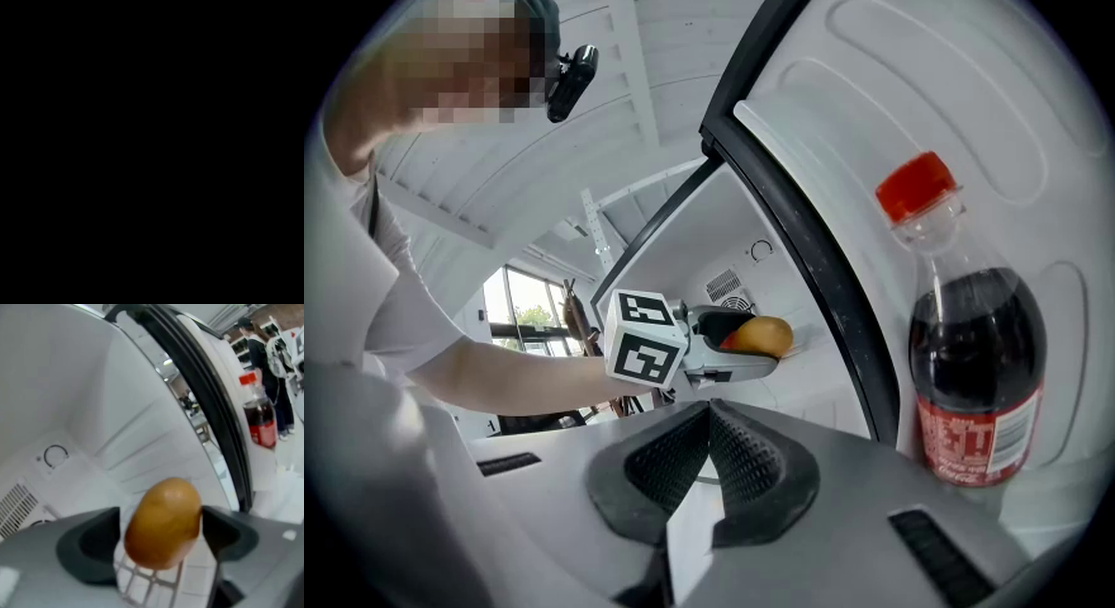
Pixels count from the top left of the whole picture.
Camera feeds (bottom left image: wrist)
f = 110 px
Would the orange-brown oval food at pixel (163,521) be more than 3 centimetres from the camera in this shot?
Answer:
Yep
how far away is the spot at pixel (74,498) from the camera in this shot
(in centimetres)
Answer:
I'd estimate 16.4 centimetres.
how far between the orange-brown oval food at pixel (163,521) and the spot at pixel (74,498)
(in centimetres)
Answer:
roughly 18.1 centimetres
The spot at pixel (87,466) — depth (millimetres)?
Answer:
It's 203 millimetres away.
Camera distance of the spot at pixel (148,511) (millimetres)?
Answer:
Maybe 72 millimetres.
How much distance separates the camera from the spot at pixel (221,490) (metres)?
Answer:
0.162 metres from the camera.
